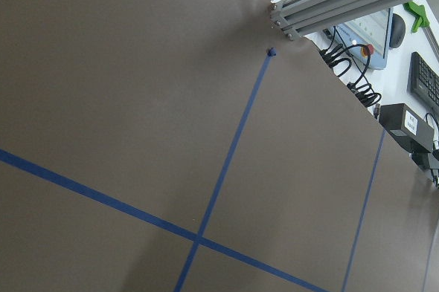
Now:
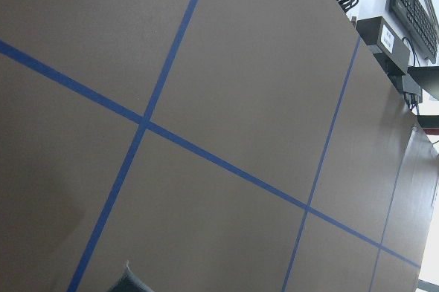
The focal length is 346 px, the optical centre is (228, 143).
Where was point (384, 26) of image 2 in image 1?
[407, 111]
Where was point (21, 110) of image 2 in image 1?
[104, 244]
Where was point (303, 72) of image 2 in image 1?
[333, 171]
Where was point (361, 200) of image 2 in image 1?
[394, 284]
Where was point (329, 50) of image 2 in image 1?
[356, 147]
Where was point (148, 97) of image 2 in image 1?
[201, 217]
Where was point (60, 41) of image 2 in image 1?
[136, 183]
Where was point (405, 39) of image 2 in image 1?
[428, 115]
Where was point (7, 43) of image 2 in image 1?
[97, 191]
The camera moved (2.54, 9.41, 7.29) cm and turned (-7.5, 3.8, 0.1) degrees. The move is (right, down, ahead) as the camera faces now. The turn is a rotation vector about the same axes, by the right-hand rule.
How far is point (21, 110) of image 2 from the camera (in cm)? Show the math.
Match in image 1: (104, 244)
Lens distortion: small
With the camera's turn undone = (104, 244) rotated by (7.5, -3.8, -0.1) degrees = (82, 199)
Disparity in y = 199 − 110 = 89 px
Pixels from centre = 199 − 143 = 56 px
Depth = (focal length × move down − pixels from centre × move ahead) ÷ disparity = (346 × 9.41 − 56 × 7.29) ÷ 89 = (3255.86 − 408.24) ÷ 89 = 2847.62 ÷ 89 = 32.0 cm
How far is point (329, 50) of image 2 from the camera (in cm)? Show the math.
Match in image 1: (356, 147)
Lens distortion: small
With the camera's turn undone = (356, 147) rotated by (7.5, -3.8, -0.1) degrees = (331, 102)
Disparity in y = 102 − 50 = 52 px
Pixels from centre = 102 − 143 = -41 px
Depth = (focal length × move down − pixels from centre × move ahead) ÷ disparity = (346 × 9.41 − (-41) × 7.29) ÷ 52 = (3255.86 − (-298.89)) ÷ 52 = 3554.75 ÷ 52 = 68.4 cm
